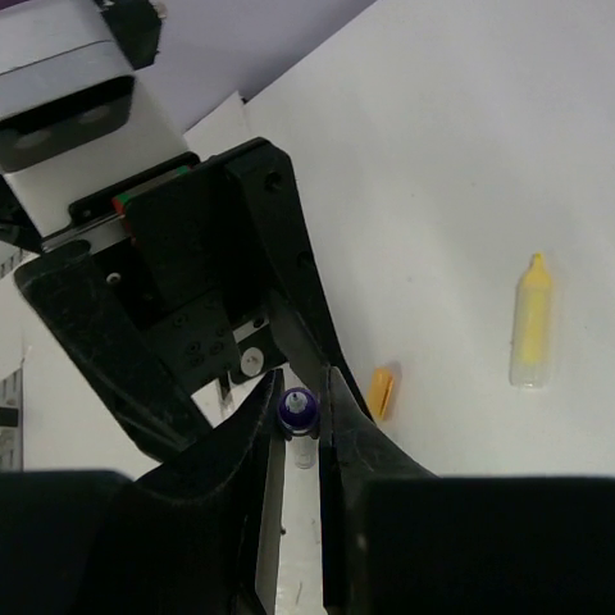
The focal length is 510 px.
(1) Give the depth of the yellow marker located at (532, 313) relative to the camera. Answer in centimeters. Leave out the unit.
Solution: 37.1
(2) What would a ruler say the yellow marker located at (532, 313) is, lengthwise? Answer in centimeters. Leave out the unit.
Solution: 10.2
